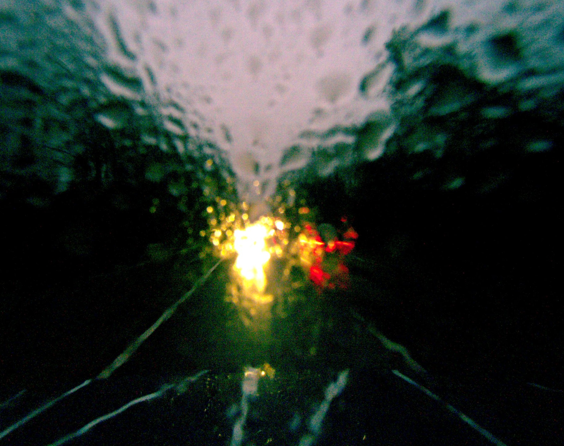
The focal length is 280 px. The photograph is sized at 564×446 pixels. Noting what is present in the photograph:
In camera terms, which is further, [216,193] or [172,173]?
[216,193]

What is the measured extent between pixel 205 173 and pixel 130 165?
39.1m

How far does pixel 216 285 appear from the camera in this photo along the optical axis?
8.00m

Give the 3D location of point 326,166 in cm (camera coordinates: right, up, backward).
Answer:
(1036, 1350, -6760)

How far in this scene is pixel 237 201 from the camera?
242ft

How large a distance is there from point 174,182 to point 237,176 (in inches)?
1115

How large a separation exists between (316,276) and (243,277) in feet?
7.98

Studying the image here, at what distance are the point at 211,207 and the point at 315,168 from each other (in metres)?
26.7

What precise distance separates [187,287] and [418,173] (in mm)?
33896

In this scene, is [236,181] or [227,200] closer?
[236,181]

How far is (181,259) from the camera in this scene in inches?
592

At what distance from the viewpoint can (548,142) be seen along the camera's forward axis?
55.9 feet

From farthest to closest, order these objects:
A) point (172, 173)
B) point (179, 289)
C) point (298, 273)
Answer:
point (172, 173) > point (298, 273) > point (179, 289)

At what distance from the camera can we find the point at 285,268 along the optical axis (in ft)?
36.9

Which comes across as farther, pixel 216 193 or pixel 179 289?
pixel 216 193

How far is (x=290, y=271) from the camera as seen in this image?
1048cm

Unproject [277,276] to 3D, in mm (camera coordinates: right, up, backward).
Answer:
(-149, -1847, -9587)

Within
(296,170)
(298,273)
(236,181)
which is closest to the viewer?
(298,273)

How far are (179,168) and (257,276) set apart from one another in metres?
27.4

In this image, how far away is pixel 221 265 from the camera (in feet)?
40.3

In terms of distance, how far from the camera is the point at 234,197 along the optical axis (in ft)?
241

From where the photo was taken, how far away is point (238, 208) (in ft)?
248

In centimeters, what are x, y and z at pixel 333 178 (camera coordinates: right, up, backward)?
(1039, 899, -5792)
